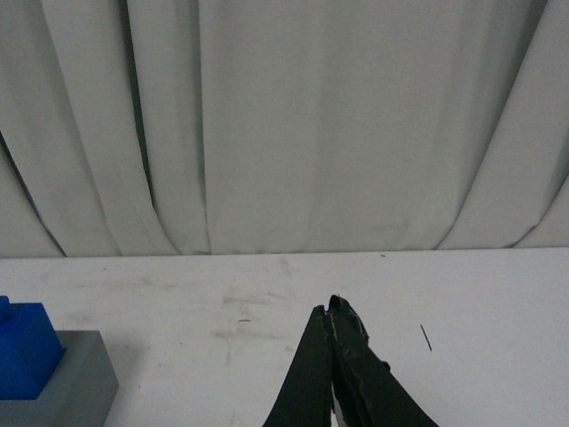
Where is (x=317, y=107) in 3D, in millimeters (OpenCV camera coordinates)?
(36, -118, 445)

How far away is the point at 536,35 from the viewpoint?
1.327 feet

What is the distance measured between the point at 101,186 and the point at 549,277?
1.984ft

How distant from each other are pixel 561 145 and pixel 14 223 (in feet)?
2.332

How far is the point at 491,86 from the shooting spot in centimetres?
44.9

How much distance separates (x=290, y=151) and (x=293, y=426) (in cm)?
42.6

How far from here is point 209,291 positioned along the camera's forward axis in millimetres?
514

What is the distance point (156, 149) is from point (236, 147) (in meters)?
0.093

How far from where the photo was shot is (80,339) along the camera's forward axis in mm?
336

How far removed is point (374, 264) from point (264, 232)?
163 millimetres

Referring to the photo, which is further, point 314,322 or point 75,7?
point 75,7

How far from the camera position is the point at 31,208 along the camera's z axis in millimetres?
514

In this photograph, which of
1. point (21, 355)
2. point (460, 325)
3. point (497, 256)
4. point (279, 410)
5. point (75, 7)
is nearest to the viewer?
point (279, 410)

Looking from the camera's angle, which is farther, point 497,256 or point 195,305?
point 497,256

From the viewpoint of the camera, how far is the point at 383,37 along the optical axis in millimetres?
407

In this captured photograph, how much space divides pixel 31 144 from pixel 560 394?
24.51 inches

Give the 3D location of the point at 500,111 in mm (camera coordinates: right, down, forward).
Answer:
(253, -119, 467)

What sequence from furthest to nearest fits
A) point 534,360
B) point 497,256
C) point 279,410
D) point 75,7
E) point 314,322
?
1. point 497,256
2. point 534,360
3. point 75,7
4. point 314,322
5. point 279,410

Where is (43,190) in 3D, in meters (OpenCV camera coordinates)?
(-0.304, -0.029, 0.490)

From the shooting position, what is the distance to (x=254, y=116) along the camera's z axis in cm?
44.6

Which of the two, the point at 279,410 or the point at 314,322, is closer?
the point at 279,410

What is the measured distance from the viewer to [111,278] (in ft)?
1.758

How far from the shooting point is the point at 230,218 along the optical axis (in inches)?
21.02
